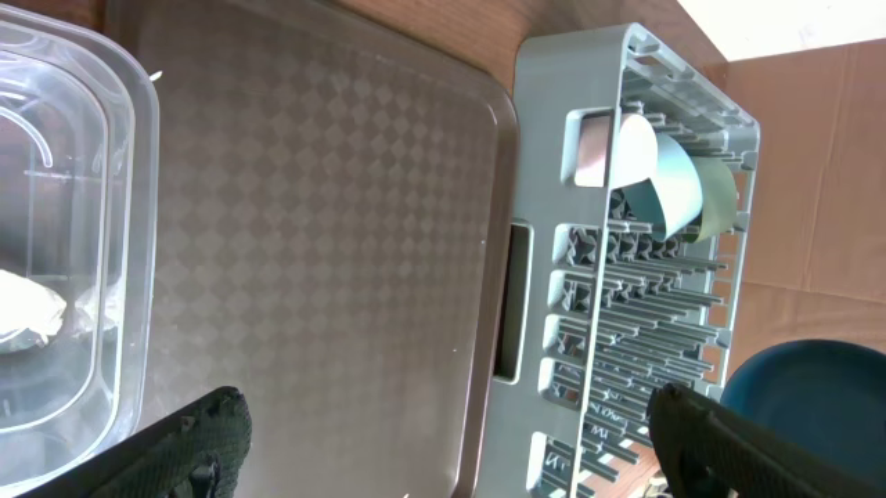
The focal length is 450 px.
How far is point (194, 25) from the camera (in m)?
0.23
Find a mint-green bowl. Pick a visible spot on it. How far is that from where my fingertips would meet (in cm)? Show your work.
Where the fingertips would meet: pixel (441, 409), depth: about 9.5 cm
Mint-green bowl: pixel (719, 205), depth: about 54.7 cm
Ahead = object depth - fingertip depth = 54.7 - 9.5 = 45.2 cm
Right of the fingertips: about 33.6 cm
Down from the fingertips: about -8.9 cm
Total distance = sqrt(ahead^2 + right^2 + down^2) = sqrt(45.2^2 + 33.6^2 + (-8.9)^2) = 57.0 cm
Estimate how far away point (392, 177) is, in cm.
33.0
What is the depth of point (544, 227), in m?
0.40
